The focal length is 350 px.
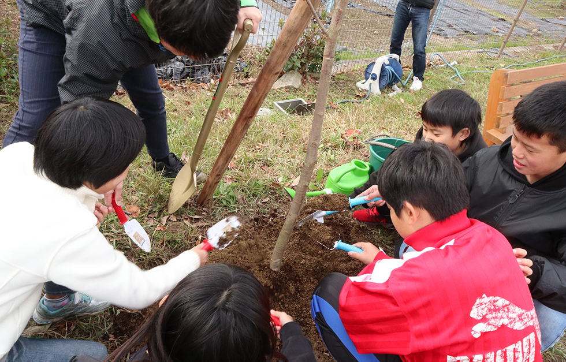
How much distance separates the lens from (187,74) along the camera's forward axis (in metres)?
4.35

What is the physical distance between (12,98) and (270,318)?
3422 mm

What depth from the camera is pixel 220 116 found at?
11.5ft

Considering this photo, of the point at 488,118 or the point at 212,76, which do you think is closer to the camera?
the point at 488,118

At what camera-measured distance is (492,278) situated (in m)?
1.12

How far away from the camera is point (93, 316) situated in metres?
1.80

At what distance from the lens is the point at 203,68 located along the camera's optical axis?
4418 millimetres

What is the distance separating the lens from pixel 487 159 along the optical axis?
6.18 feet

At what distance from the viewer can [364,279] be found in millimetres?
1290

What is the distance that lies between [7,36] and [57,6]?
8.36ft

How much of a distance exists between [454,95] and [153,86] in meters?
1.89

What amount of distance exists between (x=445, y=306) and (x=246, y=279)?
0.63 metres

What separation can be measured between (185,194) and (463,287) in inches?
67.5

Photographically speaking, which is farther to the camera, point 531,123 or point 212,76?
point 212,76

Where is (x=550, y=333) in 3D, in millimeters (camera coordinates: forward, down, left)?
(1687, 733, -1283)

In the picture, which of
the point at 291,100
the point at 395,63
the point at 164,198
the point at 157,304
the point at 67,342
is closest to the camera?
the point at 67,342

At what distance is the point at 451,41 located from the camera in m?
8.34

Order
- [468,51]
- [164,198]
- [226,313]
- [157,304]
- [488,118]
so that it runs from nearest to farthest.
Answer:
[226,313] < [157,304] < [164,198] < [488,118] < [468,51]

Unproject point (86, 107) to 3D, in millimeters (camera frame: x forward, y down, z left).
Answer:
(1126, -235, 629)

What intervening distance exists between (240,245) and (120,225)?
77 centimetres

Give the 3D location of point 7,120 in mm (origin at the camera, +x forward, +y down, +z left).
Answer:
(2986, -516, 2346)

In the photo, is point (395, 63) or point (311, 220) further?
point (395, 63)

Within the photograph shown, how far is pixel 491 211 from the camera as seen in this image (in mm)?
1792
